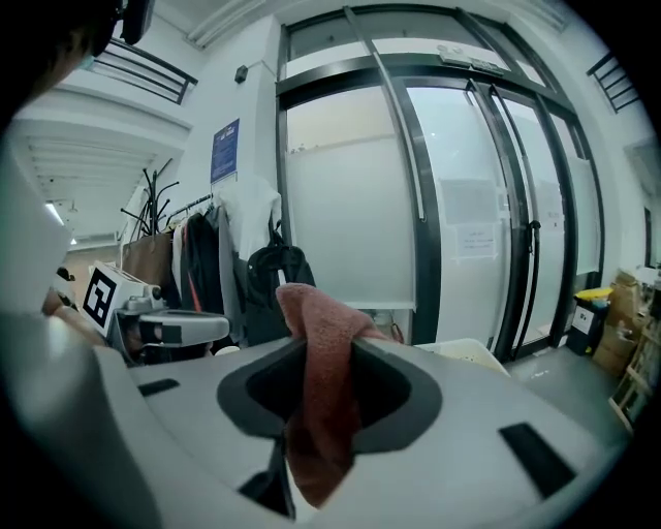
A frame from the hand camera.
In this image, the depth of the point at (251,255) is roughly 23.3 in.
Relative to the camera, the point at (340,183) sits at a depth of 41.1 in.
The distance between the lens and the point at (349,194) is 40.9 in.
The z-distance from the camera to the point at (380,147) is 36.4 in.
